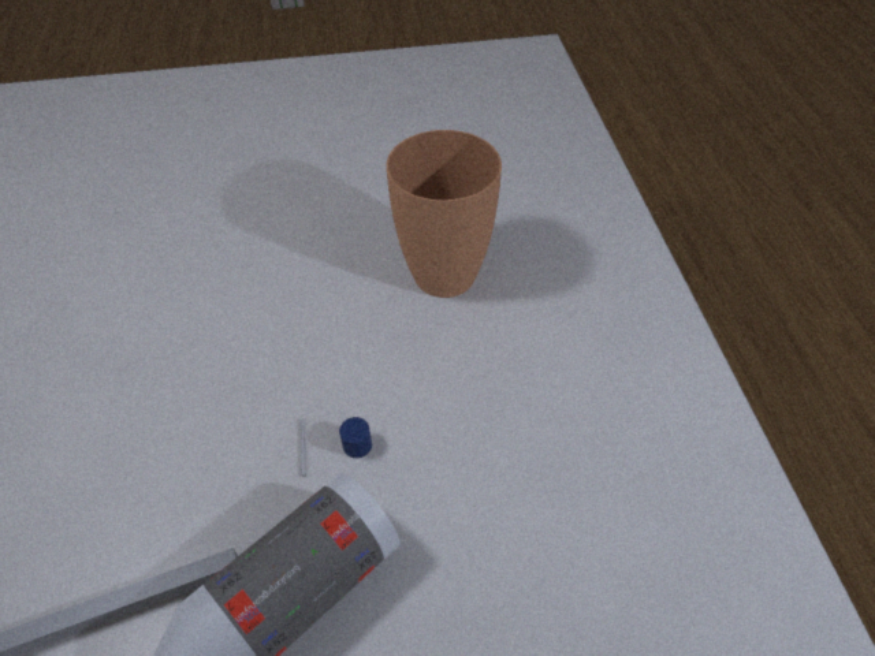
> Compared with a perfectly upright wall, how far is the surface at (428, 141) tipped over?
1°
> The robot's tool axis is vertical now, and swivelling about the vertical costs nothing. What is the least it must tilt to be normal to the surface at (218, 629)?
14°
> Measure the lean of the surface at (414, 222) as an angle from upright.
3°
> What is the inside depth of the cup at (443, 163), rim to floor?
13.2 centimeters
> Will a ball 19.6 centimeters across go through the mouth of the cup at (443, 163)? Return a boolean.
false
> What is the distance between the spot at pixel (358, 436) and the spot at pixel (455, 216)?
19.7 centimeters
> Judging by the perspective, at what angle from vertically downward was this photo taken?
40°
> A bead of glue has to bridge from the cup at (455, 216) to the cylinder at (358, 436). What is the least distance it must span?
15.5 centimeters
